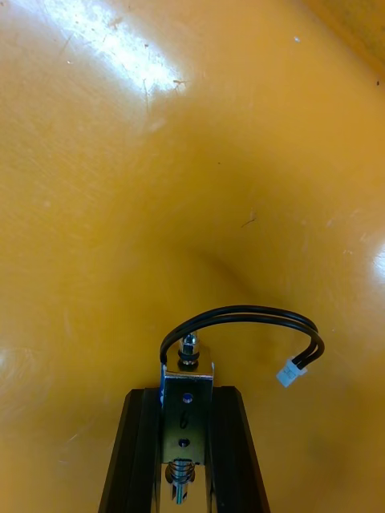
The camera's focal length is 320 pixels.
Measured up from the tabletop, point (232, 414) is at 1.7 cm.
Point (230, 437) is 2.5 cm above the tabletop.
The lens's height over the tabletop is 8.6 cm.
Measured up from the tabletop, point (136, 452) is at 2.7 cm.
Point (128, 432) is 2.1 cm above the tabletop.
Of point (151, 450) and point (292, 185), point (292, 185) is lower.
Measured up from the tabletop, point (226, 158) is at 0.0 cm.
